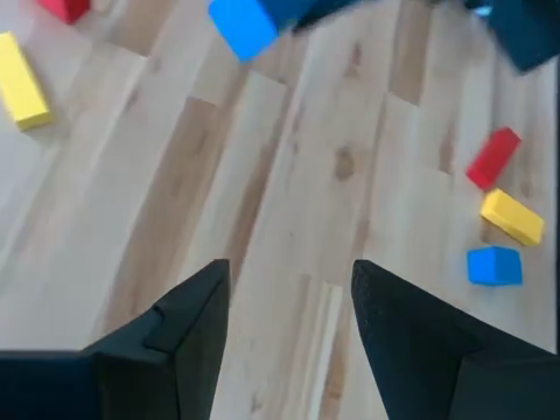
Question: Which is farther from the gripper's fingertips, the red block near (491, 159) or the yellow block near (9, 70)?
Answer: the red block

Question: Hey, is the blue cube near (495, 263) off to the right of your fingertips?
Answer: yes

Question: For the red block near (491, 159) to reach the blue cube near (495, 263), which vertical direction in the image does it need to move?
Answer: down

